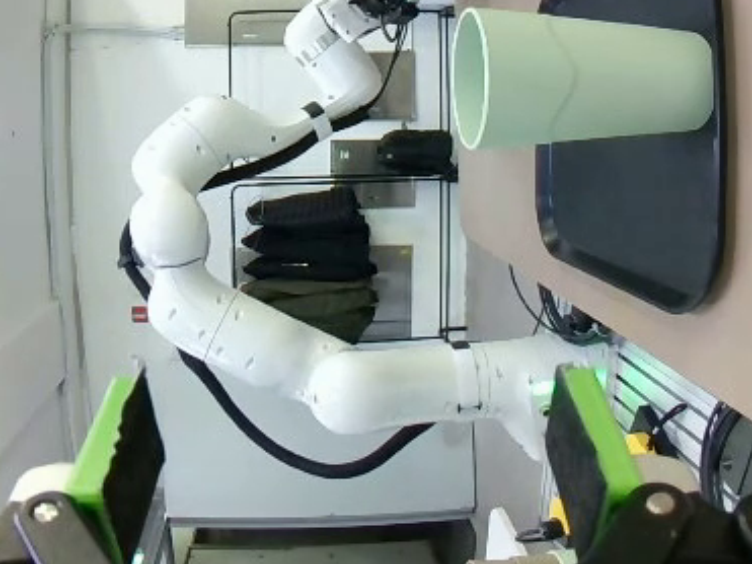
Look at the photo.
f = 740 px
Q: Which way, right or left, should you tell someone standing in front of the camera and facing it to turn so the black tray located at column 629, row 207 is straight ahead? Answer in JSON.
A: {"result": "left"}
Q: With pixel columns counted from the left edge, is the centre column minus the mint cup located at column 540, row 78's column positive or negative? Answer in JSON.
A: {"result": "negative"}
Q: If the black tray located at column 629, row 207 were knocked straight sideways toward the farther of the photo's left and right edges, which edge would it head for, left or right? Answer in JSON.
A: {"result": "left"}
